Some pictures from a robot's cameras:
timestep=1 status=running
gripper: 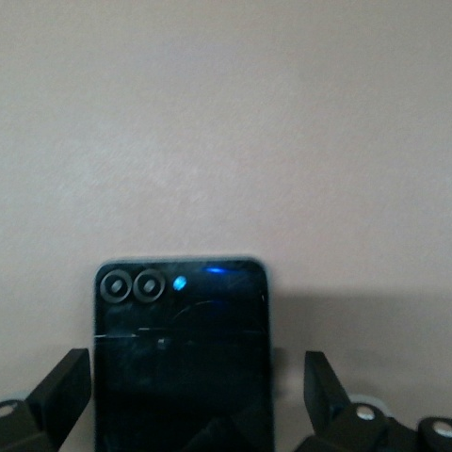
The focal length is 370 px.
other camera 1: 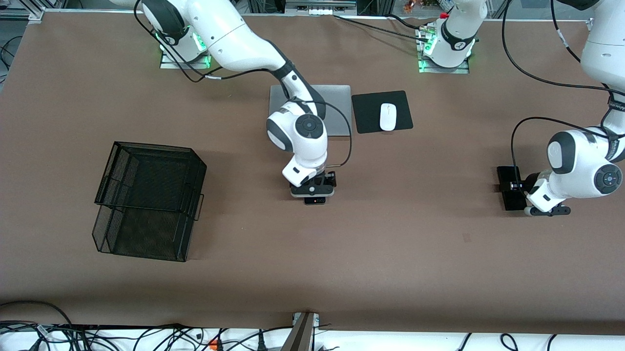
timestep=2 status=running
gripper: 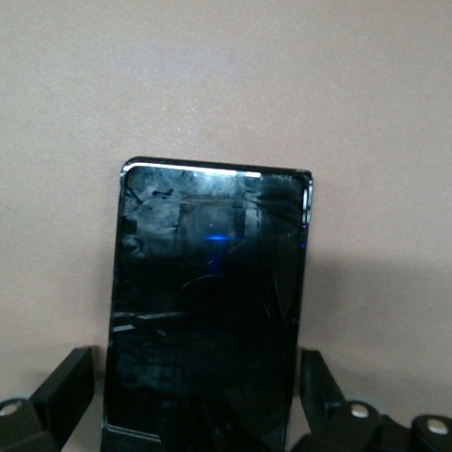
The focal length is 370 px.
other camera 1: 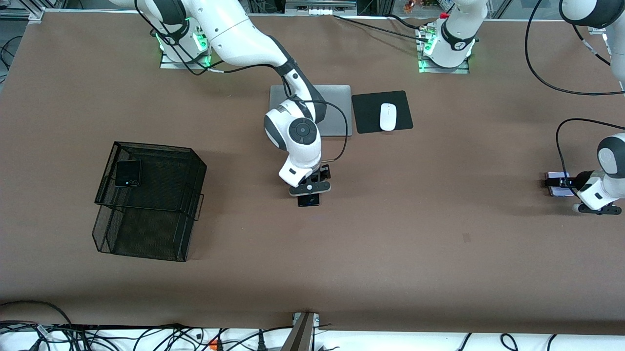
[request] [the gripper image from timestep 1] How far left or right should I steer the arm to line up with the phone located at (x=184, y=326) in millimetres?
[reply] left 6 mm
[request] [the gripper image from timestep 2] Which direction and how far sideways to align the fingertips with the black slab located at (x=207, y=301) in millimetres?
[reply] right 4 mm
